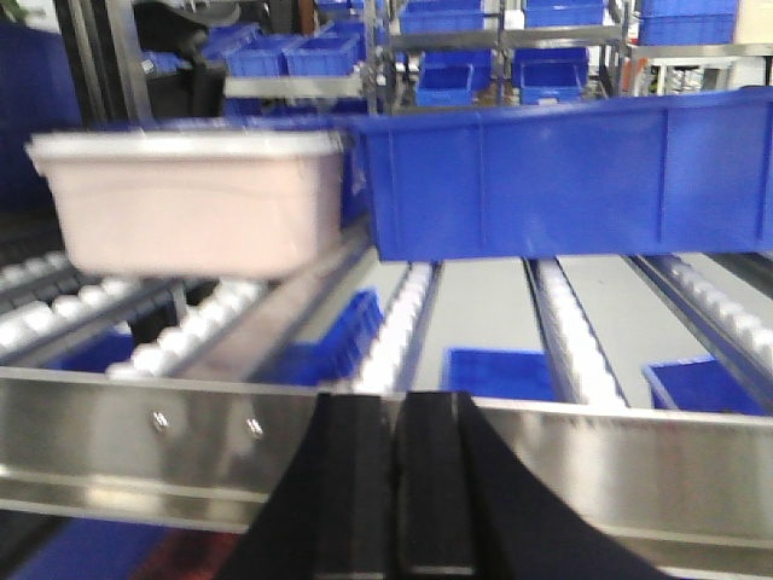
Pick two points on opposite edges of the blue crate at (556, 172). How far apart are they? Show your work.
Physical size: about 16.2 cm
Edges: (555, 105), (559, 255)
Size in the image = sqrt((559 - 555)^2 + (255 - 105)^2) = 150 px
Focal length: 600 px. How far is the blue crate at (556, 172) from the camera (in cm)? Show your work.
Distance from the camera = focal length * physical size / size in the image = 600 * 16.2 / 150 = 64.8 cm
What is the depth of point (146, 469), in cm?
36.8
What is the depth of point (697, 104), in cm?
59.4
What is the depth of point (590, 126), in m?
0.621
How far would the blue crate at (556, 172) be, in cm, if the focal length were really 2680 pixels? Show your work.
Distance from the camera = focal length * physical size / size in the image = 2680 * 16.2 / 150 = 289.4 cm
